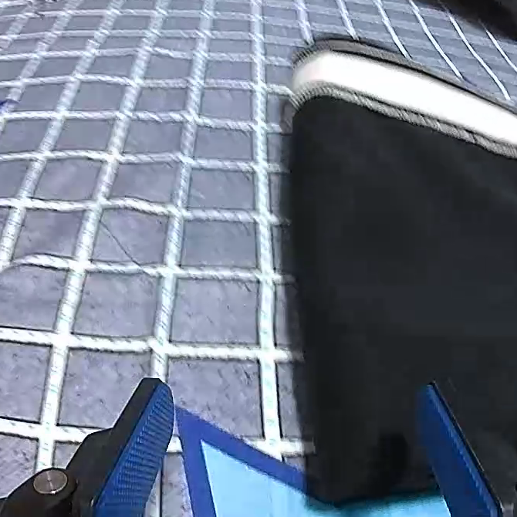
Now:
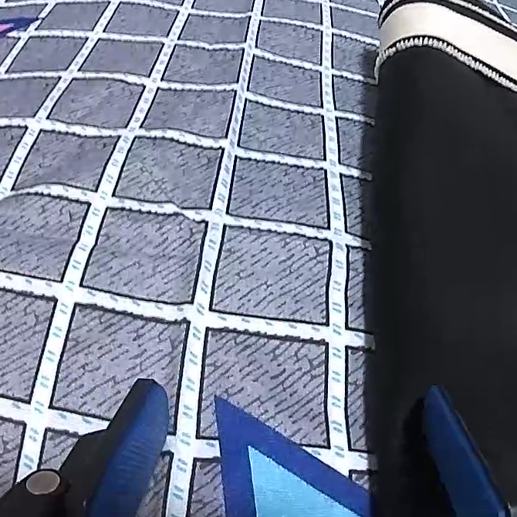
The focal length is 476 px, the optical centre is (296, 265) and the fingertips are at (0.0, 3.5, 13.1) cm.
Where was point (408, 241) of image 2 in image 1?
[317, 274]
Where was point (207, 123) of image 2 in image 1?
[158, 191]
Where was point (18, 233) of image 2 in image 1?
[18, 297]
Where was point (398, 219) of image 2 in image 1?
[313, 253]
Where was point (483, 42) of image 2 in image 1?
[376, 80]
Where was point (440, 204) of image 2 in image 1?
[343, 241]
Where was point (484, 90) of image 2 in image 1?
[374, 123]
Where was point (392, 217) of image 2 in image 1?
[307, 252]
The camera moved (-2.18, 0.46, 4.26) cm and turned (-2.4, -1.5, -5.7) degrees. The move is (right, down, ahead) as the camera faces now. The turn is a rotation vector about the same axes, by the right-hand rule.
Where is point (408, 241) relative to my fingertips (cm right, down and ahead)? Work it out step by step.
In image 1: (317, 274)
Lens distortion: small
With the camera's turn undone = (317, 274) rotated by (2.4, 1.5, 5.7) degrees = (329, 257)
Shift in x = 329 − 408 = -79 px
Pixels from centre = 329 − 296 = 33 px
Depth = (focal length × move right − pixels from centre × move ahead) ÷ shift = (476 × (-2.18) − 33 × 4.26) ÷ (-79) = (-1037.68 − 140.58) ÷ (-79) = -1178.26 ÷ (-79) = 14.9 cm
Right of the camera = (x − centre x) × depth ÷ focal length = (408 − 296) × 14.9 ÷ 476 = 3.5 cm
Down from the camera = (y − centre y) × depth ÷ focal length = (241 − 265) × 14.9 ÷ 476 = -0.8 cm
From the fingertips = (right, down, depth) − fingertips = (3.5, -0.8, 14.9) − (0.0, 3.5, 13.1) = (3.5, -4.3, 1.8) cm
Between the fingers? no
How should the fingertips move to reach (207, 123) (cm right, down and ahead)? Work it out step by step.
In image 1: (158, 191)
Lens distortion: small
With the camera's turn undone = (158, 191) rotated by (2.4, 1.5, 5.7) degrees = (179, 158)
Shift in y = 158 − 123 = 35 px
Pixels from centre = 158 − 265 = -107 px
Depth = (focal length × move down − pixels from centre × move ahead) ÷ shift = (476 × 0.46 − (-107) × 4.26) ÷ 35 = (218.96 − (-455.82)) ÷ 35 = 674.78 ÷ 35 = 19.3 cm
Right of the camera ≈ -3.8 cm
Down from the camera ≈ -6.0 cm
From the fingertips = (right, down, depth) − fingertips = (-3.8, -6.0, 19.3) − (0.0, 3.5, 13.1) = (-3.8, -9.5, 6.2) cm
Between the fingers? no
